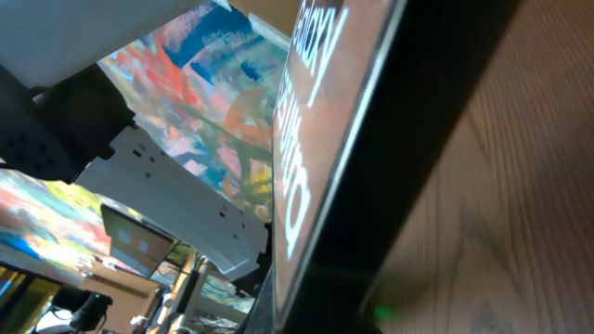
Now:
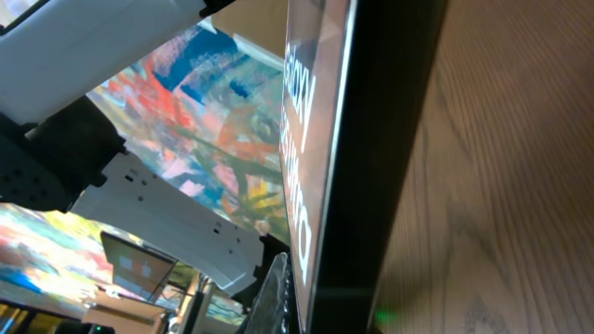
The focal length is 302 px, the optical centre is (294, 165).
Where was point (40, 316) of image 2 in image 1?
[37, 281]
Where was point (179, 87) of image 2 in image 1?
[189, 64]
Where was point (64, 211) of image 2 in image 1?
[68, 182]
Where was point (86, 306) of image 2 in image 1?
[83, 275]
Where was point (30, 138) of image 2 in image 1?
[37, 103]
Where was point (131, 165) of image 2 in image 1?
[139, 140]
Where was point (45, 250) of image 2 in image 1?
[45, 217]
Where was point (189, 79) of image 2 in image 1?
[200, 57]
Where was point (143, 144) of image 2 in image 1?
[149, 120]
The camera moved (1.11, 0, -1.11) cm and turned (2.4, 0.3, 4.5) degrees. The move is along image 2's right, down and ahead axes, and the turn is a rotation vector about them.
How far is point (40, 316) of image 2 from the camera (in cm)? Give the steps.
In image 1: (37, 281)
Lens distortion: small
With the camera's turn undone = (37, 281) rotated by (-2.4, -0.3, -4.5) degrees = (40, 317)
Disparity in y = 317 - 316 = 1 px, too small to triangulate
Depth ≈ 400.2 cm
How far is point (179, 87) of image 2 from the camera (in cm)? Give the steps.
In image 1: (189, 64)
Lens distortion: small
With the camera's turn undone = (189, 64) rotated by (-2.4, -0.3, -4.5) degrees = (182, 86)
Disparity in x = 182 - 179 = 3 px, too small to triangulate
Depth ≈ 92.6 cm
